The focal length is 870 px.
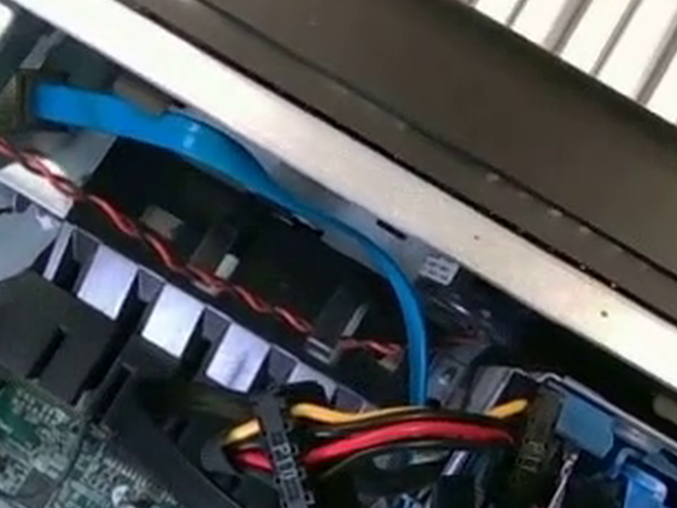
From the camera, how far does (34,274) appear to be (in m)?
0.244

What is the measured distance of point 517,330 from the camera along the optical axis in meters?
0.184

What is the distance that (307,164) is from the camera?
16.5cm

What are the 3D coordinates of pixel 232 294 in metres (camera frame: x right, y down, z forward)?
(-0.025, 0.010, 0.212)

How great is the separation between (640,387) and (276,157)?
0.281 ft

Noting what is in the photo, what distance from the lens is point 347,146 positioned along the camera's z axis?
0.541 feet

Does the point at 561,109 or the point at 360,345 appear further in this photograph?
the point at 360,345

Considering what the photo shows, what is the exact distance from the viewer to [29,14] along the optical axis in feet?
0.586

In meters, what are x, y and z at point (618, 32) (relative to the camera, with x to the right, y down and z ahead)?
(0.114, -0.090, 0.343)

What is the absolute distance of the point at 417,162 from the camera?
0.534 feet

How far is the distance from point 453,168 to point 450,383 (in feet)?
0.249

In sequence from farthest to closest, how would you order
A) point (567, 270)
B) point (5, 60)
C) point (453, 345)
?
1. point (453, 345)
2. point (5, 60)
3. point (567, 270)

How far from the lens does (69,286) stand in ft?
0.799

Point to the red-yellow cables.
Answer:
[391, 434]

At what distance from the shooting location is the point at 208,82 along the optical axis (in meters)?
0.169

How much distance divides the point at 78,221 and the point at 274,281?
0.176 feet

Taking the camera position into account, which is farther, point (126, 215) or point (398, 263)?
point (126, 215)

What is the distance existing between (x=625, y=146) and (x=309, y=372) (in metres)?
0.105
